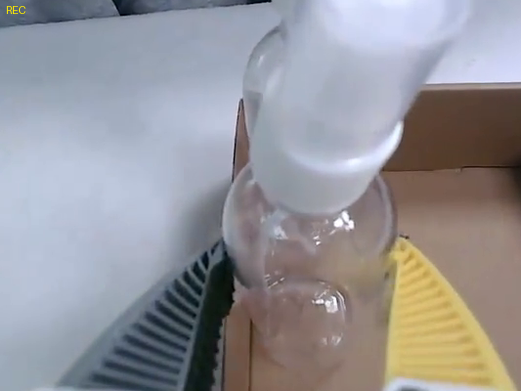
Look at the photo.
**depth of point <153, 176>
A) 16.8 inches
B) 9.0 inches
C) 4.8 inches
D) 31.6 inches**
B

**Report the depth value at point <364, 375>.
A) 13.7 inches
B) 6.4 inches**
B

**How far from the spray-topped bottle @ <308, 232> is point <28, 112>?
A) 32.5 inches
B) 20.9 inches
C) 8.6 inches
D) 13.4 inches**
C

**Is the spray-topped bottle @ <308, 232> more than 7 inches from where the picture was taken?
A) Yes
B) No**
B

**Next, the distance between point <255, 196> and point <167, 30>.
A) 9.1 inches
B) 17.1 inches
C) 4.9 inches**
A

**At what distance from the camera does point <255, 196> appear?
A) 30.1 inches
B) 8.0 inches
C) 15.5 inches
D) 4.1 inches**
D

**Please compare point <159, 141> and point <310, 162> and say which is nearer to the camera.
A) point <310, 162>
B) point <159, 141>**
A

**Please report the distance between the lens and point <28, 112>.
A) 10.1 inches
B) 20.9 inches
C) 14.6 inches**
A

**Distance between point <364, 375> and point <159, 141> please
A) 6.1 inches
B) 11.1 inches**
A

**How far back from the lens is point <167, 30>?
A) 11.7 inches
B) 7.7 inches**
A

